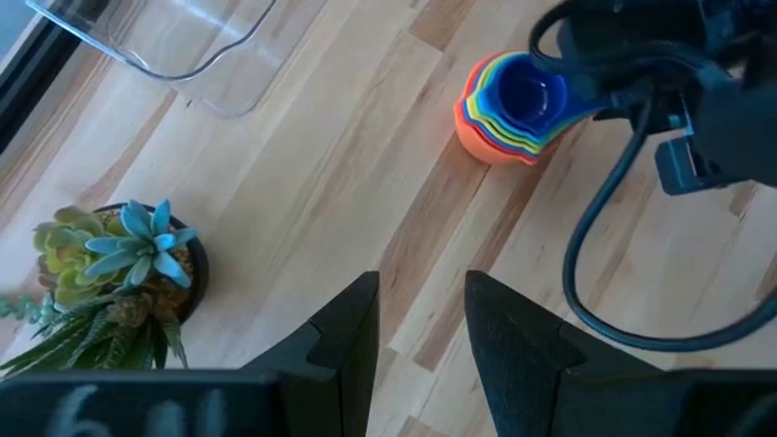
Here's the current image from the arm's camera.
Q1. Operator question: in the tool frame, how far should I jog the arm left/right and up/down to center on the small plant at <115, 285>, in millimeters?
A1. 186 mm left and 67 mm down.

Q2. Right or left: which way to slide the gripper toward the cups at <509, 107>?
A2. Right.

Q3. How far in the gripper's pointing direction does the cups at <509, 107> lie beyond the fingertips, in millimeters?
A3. 206 mm.

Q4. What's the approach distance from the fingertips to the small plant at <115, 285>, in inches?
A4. 4.8 in.

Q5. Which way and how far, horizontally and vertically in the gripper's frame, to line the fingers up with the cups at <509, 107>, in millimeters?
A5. 77 mm right and 36 mm up.

